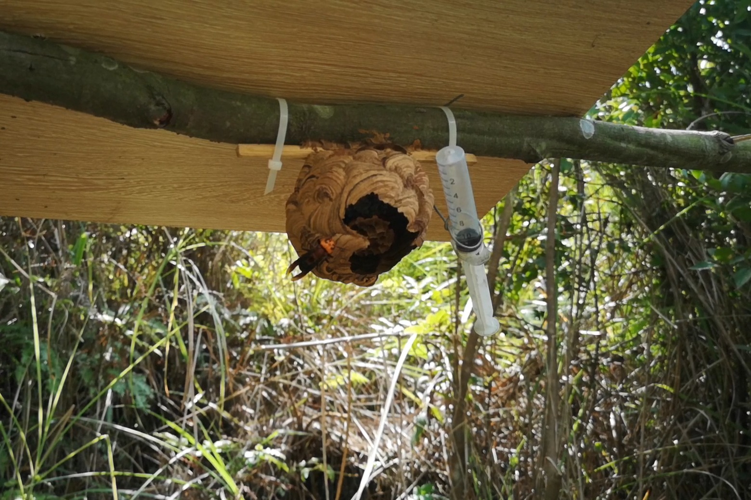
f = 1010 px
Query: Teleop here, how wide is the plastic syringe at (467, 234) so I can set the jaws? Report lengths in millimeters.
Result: 22 mm.
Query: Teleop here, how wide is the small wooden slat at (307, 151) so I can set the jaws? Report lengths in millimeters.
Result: 8 mm.
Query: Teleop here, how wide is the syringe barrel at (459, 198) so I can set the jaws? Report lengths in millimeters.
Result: 19 mm.
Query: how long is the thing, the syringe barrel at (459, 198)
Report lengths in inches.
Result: 3 in.
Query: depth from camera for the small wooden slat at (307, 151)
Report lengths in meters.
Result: 0.71 m.
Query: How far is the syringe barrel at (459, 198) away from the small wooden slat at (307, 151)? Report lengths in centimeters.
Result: 11 cm.
